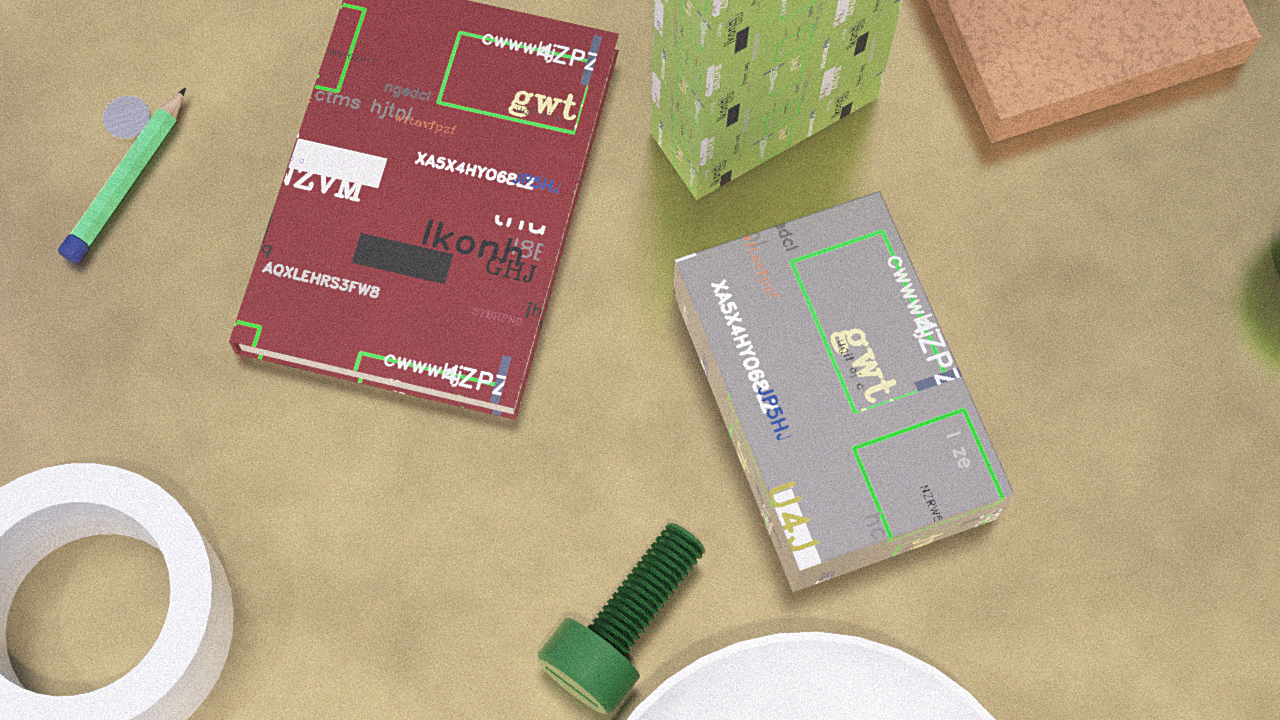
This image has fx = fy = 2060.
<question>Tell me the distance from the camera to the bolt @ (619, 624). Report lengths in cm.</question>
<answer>approximately 80.7 cm</answer>
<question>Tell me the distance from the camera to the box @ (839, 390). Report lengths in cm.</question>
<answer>approximately 82.8 cm</answer>
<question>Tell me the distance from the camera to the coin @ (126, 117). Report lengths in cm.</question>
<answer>approximately 90.6 cm</answer>
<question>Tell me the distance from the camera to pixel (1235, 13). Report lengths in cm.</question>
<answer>approximately 90.3 cm</answer>
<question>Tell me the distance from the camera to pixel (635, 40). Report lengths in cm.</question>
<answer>approximately 92.4 cm</answer>
